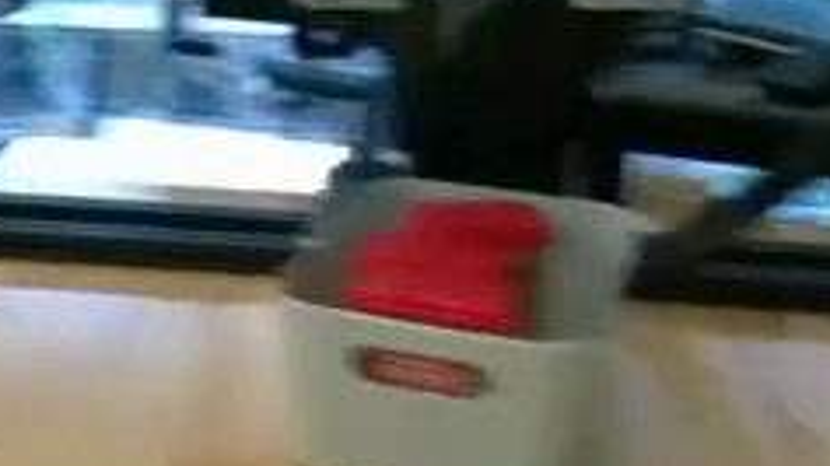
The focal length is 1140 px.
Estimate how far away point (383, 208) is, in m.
0.59
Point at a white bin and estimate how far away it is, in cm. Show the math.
Pixel: (439, 411)
Endpoints: (285, 303), (611, 368)
Size in pixels = √((611 − 285)² + (368 − 303)²) = 332 px
Real size ≈ 13.3 cm
Distance = focal length × real size / size in pixels = 1140 × 13.3 / 332 = 45.7 cm
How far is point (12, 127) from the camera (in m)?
2.85
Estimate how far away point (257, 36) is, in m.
1.11
